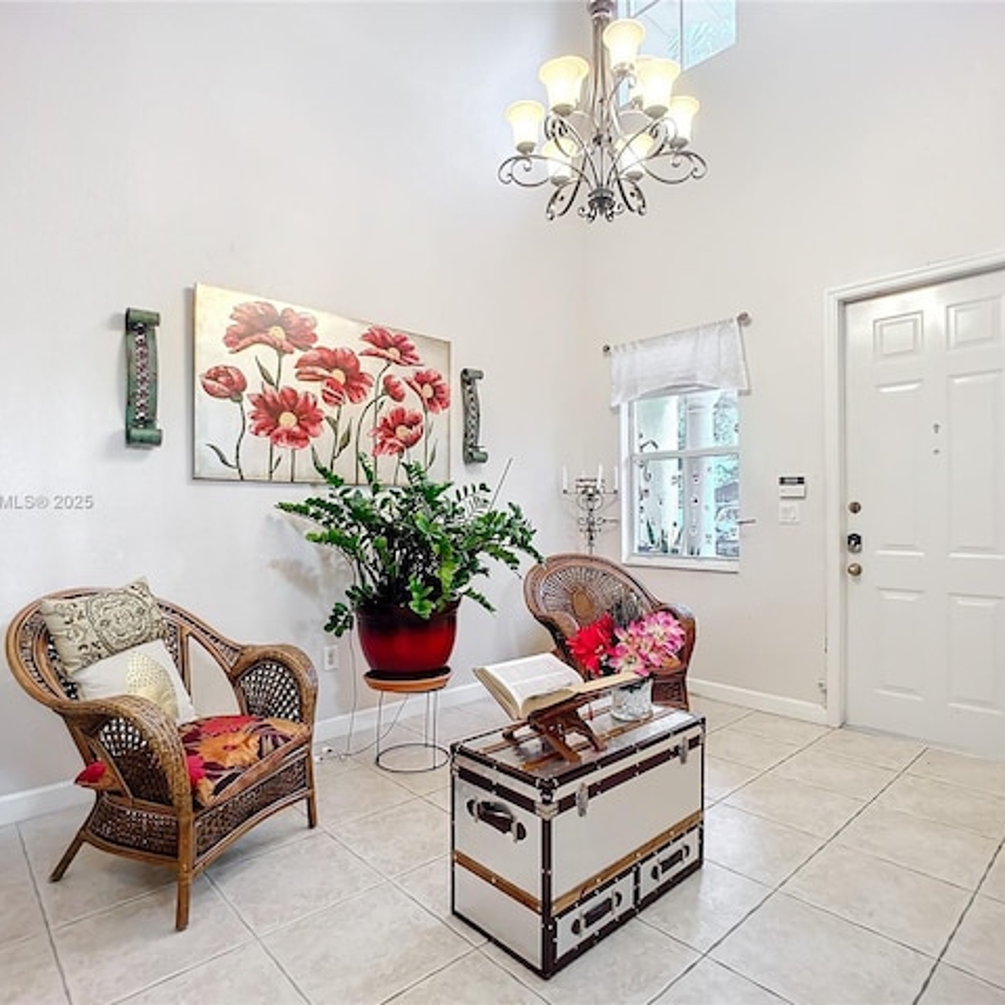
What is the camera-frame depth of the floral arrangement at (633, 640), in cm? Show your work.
Edge pixels: (568, 649), (685, 640)
Actual size across the line of sight: about 36.2 cm
Size in the image = sqrt((685 - 568)^2 + (649 - 640)^2) = 117 px
Focal length: about 650 px
Depth = focal length * actual size / size in the image = 650 * 36.2 / 117 = 201.1 cm
